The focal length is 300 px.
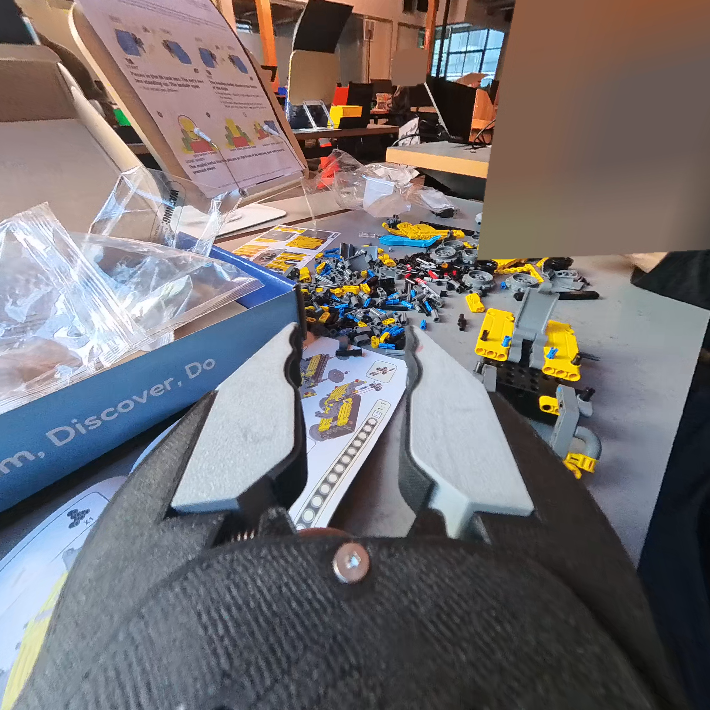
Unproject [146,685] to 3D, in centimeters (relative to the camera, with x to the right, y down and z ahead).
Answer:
(-2.7, 4.2, 3.8)

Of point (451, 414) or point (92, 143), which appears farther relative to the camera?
point (92, 143)

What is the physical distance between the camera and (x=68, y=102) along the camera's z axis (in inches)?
14.91

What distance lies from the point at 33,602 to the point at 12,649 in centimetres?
1.4

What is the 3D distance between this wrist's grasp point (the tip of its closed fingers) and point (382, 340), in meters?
0.136

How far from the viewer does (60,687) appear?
0.133 feet

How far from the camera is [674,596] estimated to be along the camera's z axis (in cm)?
20.7

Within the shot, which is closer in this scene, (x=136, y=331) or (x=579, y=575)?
(x=579, y=575)

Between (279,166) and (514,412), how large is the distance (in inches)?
23.70

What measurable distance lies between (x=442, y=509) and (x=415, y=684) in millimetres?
31

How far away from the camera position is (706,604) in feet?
0.665

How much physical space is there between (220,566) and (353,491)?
0.142 m

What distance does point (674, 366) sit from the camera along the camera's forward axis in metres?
0.272

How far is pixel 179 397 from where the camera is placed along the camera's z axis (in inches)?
8.15

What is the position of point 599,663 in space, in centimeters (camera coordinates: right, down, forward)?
(3.3, 4.1, 4.0)

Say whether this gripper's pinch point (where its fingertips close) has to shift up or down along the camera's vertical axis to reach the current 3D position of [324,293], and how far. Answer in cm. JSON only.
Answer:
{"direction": "up", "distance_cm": 5.7}

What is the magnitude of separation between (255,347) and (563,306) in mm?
348

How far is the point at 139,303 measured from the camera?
0.193 m

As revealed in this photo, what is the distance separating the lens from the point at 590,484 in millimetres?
186

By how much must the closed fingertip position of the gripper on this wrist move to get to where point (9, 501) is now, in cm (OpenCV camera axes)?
(-18.2, 9.3, 0.5)

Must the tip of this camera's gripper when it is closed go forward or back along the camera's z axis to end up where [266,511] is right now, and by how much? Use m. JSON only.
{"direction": "back", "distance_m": 0.086}

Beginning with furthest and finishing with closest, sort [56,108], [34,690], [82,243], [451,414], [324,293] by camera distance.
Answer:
1. [56,108]
2. [324,293]
3. [82,243]
4. [451,414]
5. [34,690]

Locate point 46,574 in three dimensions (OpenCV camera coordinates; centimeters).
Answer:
(-13.9, 9.9, 13.4)

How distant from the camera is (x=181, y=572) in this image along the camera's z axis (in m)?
0.049

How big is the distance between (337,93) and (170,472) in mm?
5218

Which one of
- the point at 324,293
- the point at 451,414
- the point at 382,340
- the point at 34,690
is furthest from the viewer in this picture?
the point at 324,293

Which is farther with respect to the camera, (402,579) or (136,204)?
(136,204)
